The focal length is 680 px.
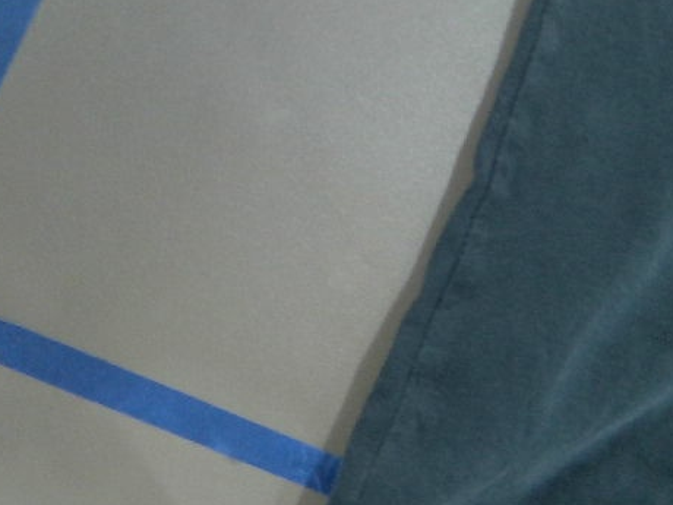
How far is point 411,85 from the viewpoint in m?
0.182

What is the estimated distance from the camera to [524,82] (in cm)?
18.9

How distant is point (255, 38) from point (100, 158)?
0.049 m

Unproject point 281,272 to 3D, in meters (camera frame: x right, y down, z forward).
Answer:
(-0.014, 0.005, 0.171)

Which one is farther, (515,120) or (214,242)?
(515,120)

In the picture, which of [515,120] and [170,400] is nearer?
[170,400]

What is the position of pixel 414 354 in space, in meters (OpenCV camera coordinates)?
(0.020, 0.026, 0.176)

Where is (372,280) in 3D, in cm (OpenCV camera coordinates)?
(0.9, 0.7, 17.7)

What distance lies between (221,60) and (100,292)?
6.5 centimetres

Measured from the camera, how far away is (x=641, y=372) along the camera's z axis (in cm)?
18.8

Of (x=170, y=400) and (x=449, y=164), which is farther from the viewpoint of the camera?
(x=449, y=164)

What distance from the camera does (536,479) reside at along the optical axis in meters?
0.180

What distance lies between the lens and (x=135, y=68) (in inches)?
6.50

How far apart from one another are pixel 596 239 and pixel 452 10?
0.072m

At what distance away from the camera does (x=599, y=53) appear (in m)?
0.195

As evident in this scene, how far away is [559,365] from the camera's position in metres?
0.181

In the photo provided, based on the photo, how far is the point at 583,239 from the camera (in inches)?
7.33

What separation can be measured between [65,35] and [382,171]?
8.5 cm

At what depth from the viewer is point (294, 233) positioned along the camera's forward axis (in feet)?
0.566

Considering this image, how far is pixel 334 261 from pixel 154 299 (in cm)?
4.6

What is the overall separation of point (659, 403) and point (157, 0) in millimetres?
169
